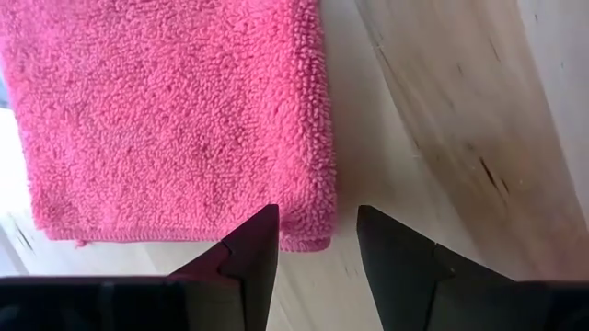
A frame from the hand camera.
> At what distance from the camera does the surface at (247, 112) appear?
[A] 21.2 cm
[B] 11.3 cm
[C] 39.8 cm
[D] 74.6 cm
[B] 11.3 cm
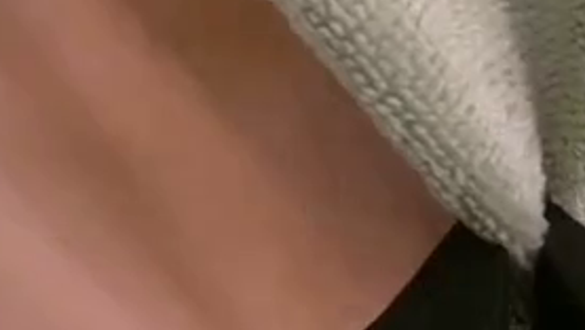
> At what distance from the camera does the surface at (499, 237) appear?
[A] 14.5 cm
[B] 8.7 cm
[B] 8.7 cm
